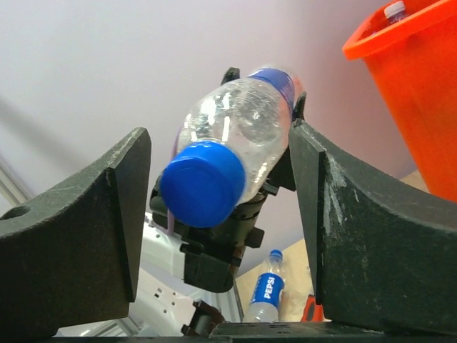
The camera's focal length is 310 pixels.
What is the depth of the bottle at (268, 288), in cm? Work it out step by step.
Real size ~ 4.9 cm
Endpoints: (256, 284), (280, 293)
Size in pixels = sqrt((280 - 256)**2 + (293 - 284)**2) = 26 px
Distance = focal length * real size / size in pixels = 310 * 4.9 / 26 = 58.4 cm
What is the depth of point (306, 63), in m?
0.714
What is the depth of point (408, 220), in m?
0.061
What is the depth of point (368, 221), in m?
0.074
